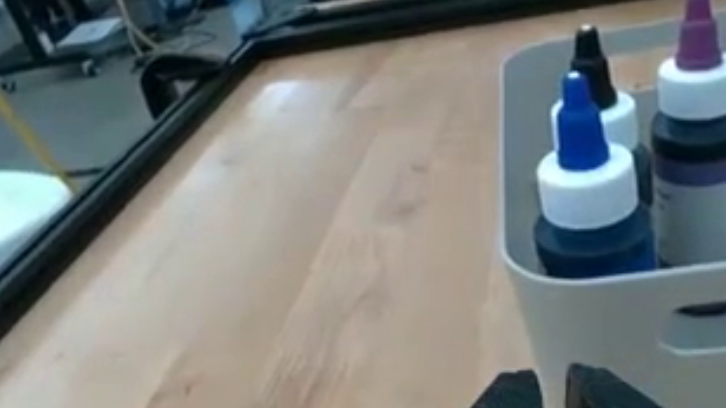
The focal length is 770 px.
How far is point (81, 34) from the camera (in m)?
3.988
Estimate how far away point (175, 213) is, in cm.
47.5
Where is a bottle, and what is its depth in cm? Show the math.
Location: (595, 237)
Edge pixels: (538, 181), (632, 168)
Apparent size = √((632 - 538)² + (181 - 168)²) = 95 px
Real size ≈ 2.6 cm
Distance = focal length × real size / apparent size = 770 × 2.6 / 95 = 21.1 cm
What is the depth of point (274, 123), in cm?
57.3
